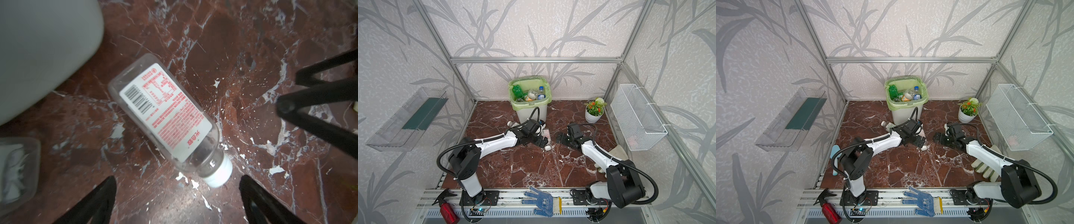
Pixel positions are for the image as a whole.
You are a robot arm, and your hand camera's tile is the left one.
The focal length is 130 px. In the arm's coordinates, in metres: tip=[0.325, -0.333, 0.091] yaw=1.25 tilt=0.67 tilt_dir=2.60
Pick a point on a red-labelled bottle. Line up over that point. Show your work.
Red-labelled bottle: at (164, 116)
Going straight down, the gripper lands at: (167, 163)
Gap right in the image ≈ -0.008 m
Gap up in the image ≈ 0.052 m
Image right, in the arm's axes = (cos(yaw), sin(yaw)) = (cos(1.25), sin(1.25)) = (0.315, 0.949)
Image up, in the arm's axes = (-sin(yaw), cos(yaw)) = (-0.949, 0.315)
Move = gap right × image right + gap up × image up = -0.008 × (0.315, 0.949) + 0.052 × (-0.949, 0.315) = (-0.052, 0.009) m
Goal = tip + move = (0.325, -0.333) + (-0.052, 0.009) = (0.273, -0.324) m
Length of the move = √((-0.052)² + 0.009²) = 0.053 m
Lined up to begin with (within 0.02 m)? 0.053 ≥ 0.02, so no
